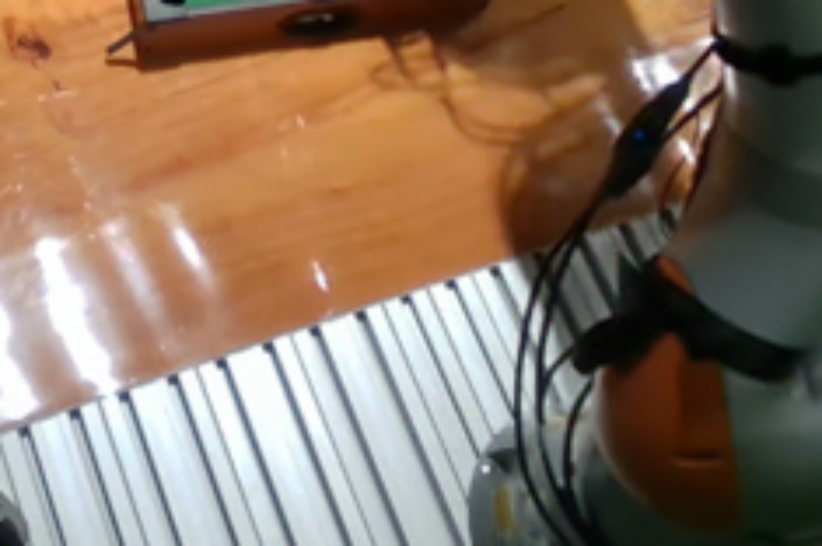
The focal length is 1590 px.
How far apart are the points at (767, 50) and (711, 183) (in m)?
0.11
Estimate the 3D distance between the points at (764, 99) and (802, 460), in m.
0.23
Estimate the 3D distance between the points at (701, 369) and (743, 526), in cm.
10.8
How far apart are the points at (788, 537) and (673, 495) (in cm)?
7.5
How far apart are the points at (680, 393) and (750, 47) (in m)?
0.22
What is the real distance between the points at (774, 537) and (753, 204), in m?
0.21
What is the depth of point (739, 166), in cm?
92.8
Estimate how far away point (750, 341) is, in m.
0.93
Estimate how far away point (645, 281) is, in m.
0.99
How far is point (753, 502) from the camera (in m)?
0.96
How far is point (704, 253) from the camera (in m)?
0.95
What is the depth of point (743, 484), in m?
0.95
